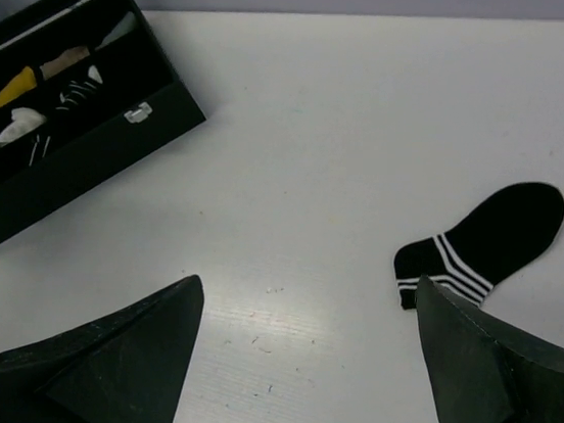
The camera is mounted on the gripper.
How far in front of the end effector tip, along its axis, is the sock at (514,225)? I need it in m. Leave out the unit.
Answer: 0.194
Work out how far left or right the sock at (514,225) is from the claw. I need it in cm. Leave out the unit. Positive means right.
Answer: +20.2
